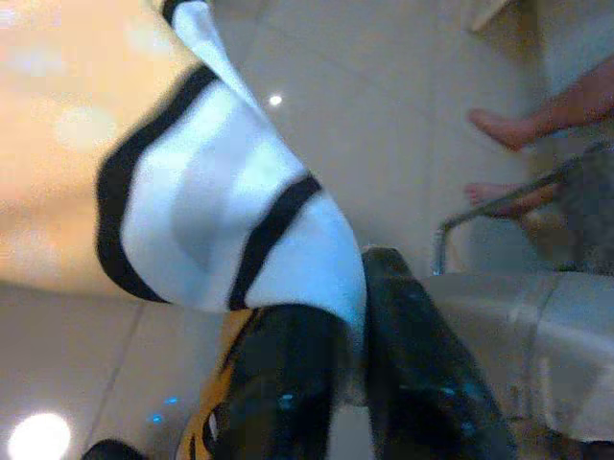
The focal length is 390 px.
Question: depth of the surface at (335, 126)
Answer: About 0.889 m

Question: Determine the distance from the surface at (144, 396) to the surface at (88, 381).
Answer: About 0.081 m

Question: From this vantage point, how far off is the surface at (88, 381)?
Answer: About 0.562 m

Question: Give the depth of the surface at (475, 181) relative to the camera.
Answer: About 1.059 m

Question: What depth does the camera see the surface at (483, 161) at?
Answer: About 1.110 m

Question: Depth reading at the surface at (419, 172)?
Answer: About 0.962 m

Question: Does the surface at (106, 210) appear closer to the camera than the surface at (144, 396) in this picture? True or false?
Answer: True

